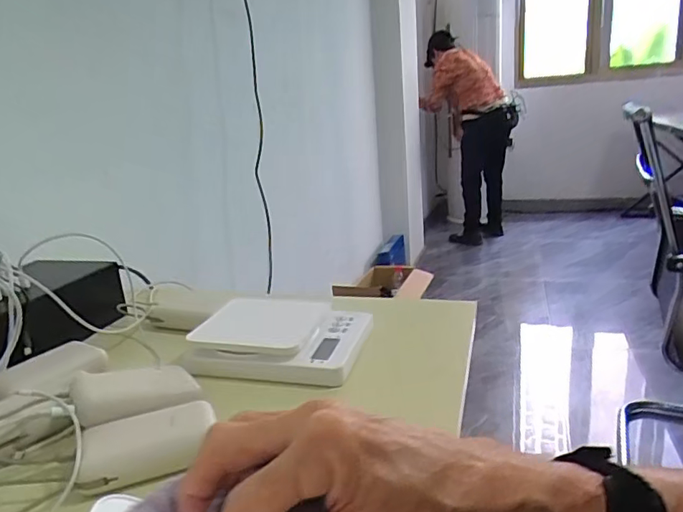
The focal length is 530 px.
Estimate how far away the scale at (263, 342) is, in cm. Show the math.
Opposite edges: (188, 333), (361, 349)
Real size ≈ 18.4 cm
Apparent size = sqrt((361 - 188)^2 + (349 - 333)^2) = 174 px
Distance = focal length * real size / apparent size = 530 * 18.4 / 174 = 56.0 cm
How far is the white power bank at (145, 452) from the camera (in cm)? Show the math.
Opposite edges: (81, 458), (214, 422)
Real size ≈ 10.7 cm
Apparent size = sqrt((214 - 81)^2 + (458 - 422)^2) = 138 px
Distance = focal length * real size / apparent size = 530 * 10.7 / 138 = 41.1 cm
